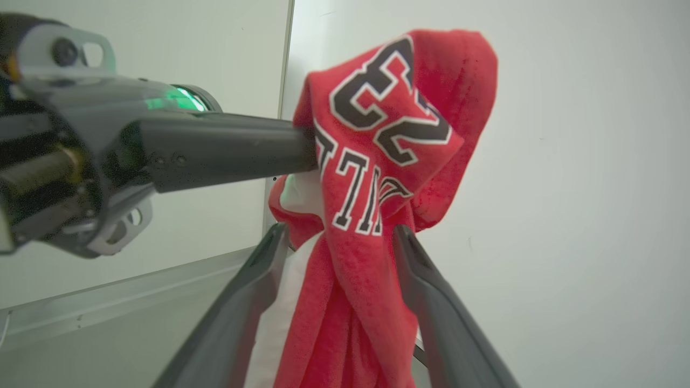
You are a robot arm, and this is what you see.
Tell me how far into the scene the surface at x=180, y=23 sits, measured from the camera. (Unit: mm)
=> 560 mm.
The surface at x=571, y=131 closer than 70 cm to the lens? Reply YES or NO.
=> YES.
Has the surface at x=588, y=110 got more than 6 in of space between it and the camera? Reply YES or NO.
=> YES.
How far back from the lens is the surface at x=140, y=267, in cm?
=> 59.0 cm.
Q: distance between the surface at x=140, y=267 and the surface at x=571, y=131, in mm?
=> 901 mm.
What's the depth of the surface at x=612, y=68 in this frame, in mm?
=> 367 mm.
